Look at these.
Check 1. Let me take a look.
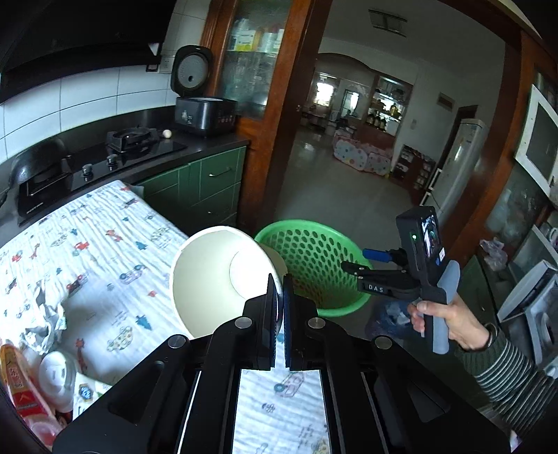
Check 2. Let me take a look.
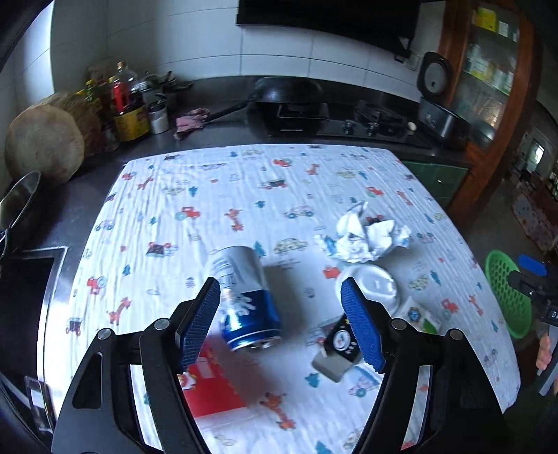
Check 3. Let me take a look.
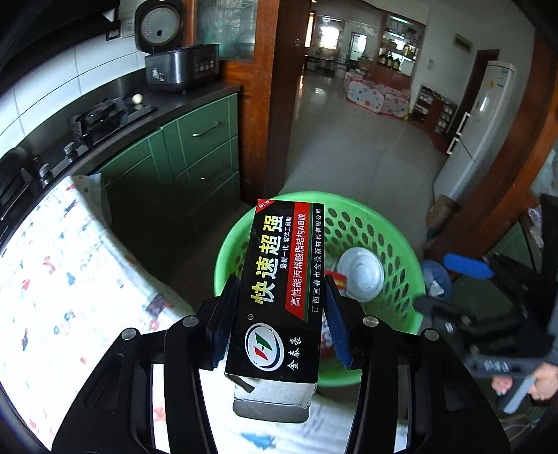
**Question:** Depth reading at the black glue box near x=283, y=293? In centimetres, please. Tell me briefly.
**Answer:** Roughly 10.0 cm.

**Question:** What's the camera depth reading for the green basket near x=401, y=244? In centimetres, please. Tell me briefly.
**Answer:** Around 28.7 cm.

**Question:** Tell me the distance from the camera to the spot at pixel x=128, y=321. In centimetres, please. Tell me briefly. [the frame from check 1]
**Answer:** 22.3 cm.

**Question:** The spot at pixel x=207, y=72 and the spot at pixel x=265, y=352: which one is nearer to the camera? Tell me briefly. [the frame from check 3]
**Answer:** The spot at pixel x=265, y=352, I think.

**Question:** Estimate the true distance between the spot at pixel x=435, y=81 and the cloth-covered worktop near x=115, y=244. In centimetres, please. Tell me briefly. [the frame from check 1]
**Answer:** Approximately 496.2 cm.

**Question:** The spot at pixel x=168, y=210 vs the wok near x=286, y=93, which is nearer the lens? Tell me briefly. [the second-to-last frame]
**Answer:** Looks like the spot at pixel x=168, y=210.

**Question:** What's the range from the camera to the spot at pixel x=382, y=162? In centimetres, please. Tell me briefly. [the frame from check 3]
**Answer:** Somewhere near 193.9 cm.

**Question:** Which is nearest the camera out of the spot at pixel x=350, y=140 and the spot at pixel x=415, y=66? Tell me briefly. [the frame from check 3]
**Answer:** The nearer one is the spot at pixel x=350, y=140.

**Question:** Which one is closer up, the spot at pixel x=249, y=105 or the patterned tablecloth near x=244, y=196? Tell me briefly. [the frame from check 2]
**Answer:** Looks like the patterned tablecloth near x=244, y=196.

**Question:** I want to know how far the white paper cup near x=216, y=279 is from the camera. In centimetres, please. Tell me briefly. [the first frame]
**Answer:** 15.3 cm or so.

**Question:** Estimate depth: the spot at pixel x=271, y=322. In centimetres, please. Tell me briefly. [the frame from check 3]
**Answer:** About 9.1 cm from the camera.

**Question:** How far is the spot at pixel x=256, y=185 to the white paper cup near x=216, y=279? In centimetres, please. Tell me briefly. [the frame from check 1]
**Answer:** The distance is about 112.4 cm.

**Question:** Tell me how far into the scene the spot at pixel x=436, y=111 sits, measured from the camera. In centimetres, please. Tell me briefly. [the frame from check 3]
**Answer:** 267.9 cm, roughly.

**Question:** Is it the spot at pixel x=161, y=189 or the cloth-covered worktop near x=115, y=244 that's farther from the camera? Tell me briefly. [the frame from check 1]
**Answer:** My answer is the spot at pixel x=161, y=189.

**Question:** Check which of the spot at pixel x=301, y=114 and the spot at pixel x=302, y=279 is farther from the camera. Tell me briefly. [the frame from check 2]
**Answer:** My answer is the spot at pixel x=301, y=114.

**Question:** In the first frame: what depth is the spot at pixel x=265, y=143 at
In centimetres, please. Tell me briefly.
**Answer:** 108.8 cm or so.

